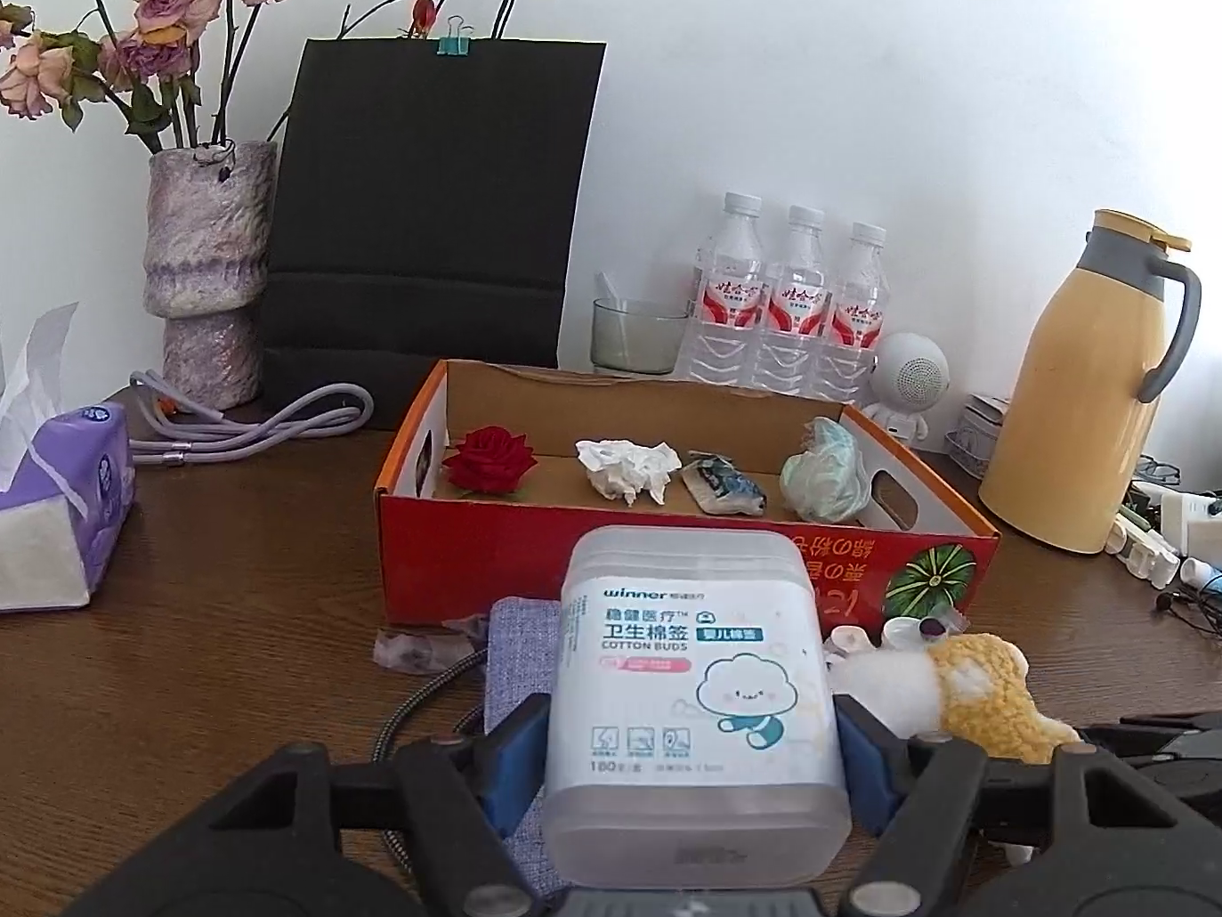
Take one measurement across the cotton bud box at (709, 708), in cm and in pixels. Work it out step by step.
Physical span ≈ 5.7 cm
Edges: (551, 707), (834, 710)
Apparent span = √((834 − 551)² + (710 − 707)²) = 283 px
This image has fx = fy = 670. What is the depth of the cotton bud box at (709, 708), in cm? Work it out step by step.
Depth = focal length × physical span ÷ apparent span = 670 × 5.7 ÷ 283 = 13.5 cm
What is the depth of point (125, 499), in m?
0.311
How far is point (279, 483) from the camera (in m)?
0.395
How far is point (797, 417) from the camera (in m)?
0.541
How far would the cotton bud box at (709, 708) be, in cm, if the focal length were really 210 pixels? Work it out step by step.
Depth = focal length × physical span ÷ apparent span = 210 × 5.7 ÷ 283 = 4.2 cm
